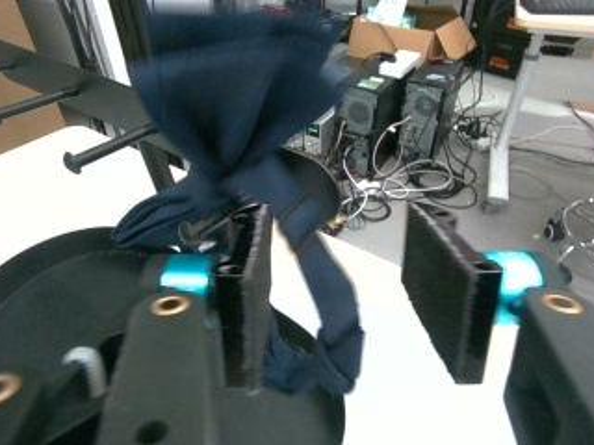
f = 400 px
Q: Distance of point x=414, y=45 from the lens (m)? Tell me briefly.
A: From the viewpoint of this photo, point x=414, y=45 is 2.226 m away.
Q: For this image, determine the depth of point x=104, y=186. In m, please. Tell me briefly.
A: The distance from the camera to point x=104, y=186 is 0.457 m.
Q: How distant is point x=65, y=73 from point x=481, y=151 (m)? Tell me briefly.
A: Taking depth into account, point x=481, y=151 and point x=65, y=73 are 1.886 m apart.
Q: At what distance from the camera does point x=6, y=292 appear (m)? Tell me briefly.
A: The distance between the lens and point x=6, y=292 is 0.325 m.
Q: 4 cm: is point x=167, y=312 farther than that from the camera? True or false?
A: true
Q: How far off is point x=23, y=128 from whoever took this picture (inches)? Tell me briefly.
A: Point x=23, y=128 has a depth from the camera of 67.1 in.
